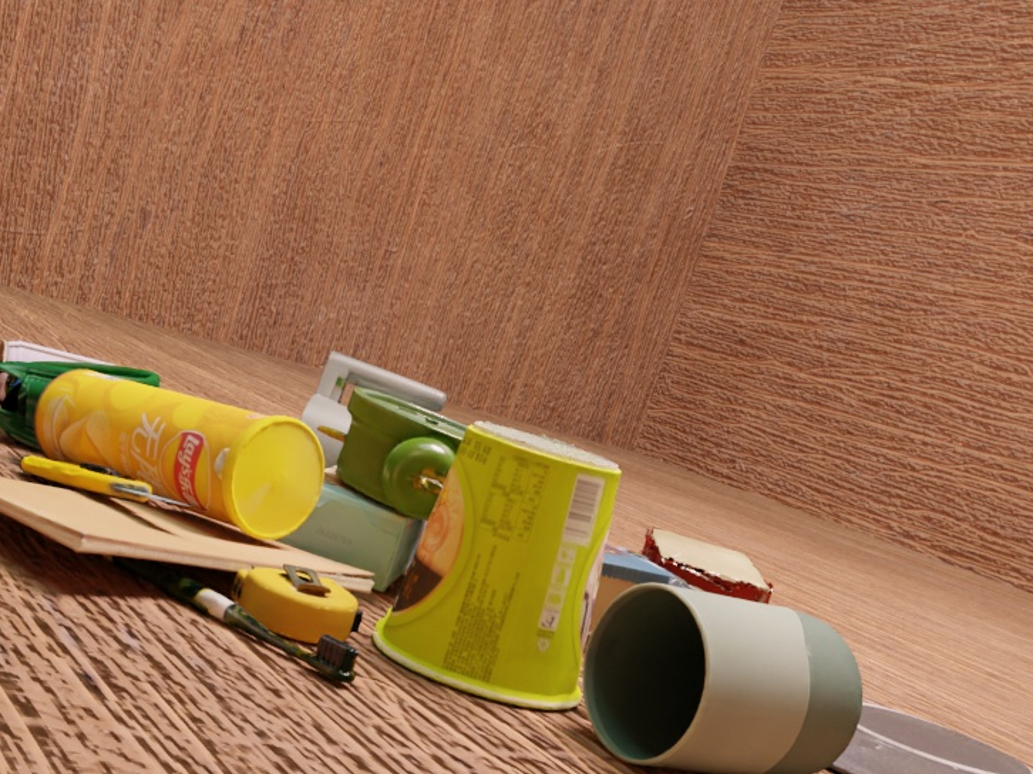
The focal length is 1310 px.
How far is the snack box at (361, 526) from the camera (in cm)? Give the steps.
Edge pixels: (310, 513), (408, 565)
Physical size across the line of sight: about 7.4 cm
Size in the image = sqrt((408 - 310)^2 + (565 - 513)^2) = 111 px
Depth = focal length * physical size / size in the image = 1310 * 7.4 / 111 = 87.3 cm
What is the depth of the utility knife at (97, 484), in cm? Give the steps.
Edge pixels: (20, 464), (194, 506)
Physical size across the line of sight: about 10.3 cm
Size in the image = sqrt((194 - 20)^2 + (506 - 464)^2) = 179 px
Depth = focal length * physical size / size in the image = 1310 * 10.3 / 179 = 75.4 cm
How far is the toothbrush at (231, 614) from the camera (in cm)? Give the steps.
Edge pixels: (114, 561), (354, 663)
Physical size across the line of sight: about 12.5 cm
Size in the image = sqrt((354 - 114)^2 + (663 - 561)^2) = 261 px
Depth = focal length * physical size / size in the image = 1310 * 12.5 / 261 = 62.7 cm
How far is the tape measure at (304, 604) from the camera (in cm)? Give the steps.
Edge pixels: (233, 584), (358, 622)
Physical size across the line of sight: about 6.5 cm
Size in the image = sqrt((358 - 233)^2 + (622 - 584)^2) = 131 px
Depth = focal length * physical size / size in the image = 1310 * 6.5 / 131 = 65.0 cm
